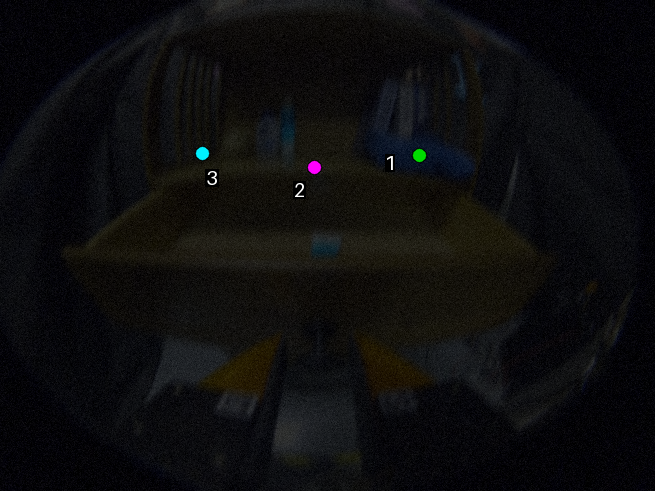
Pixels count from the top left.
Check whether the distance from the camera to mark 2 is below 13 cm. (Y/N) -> N
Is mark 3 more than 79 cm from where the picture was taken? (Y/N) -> N
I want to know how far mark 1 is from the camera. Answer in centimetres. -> 29.4
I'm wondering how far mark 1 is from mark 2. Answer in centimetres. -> 16.3
